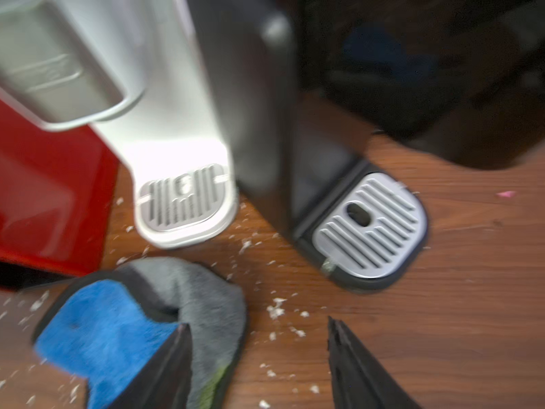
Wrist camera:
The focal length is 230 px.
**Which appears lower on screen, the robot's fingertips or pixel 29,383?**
Pixel 29,383 is lower in the picture.

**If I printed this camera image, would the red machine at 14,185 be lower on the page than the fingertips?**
No.

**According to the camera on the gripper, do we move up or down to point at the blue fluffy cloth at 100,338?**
Move the hand down.

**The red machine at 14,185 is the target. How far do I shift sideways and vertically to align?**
20.6 cm to the left and 1.5 cm up, roughly.

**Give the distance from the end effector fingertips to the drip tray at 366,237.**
Approximately 15.2 cm.

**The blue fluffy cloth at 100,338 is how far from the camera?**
17.8 cm from the camera.

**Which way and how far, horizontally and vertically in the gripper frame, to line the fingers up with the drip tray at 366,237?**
The alignment correction needed for the drip tray at 366,237 in the gripper's frame is 10.1 cm to the right and 2.8 cm down.

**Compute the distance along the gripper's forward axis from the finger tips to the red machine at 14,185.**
Roughly 11.9 cm.

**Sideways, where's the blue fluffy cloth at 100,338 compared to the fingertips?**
Roughly 11.9 cm to the left for the blue fluffy cloth at 100,338.

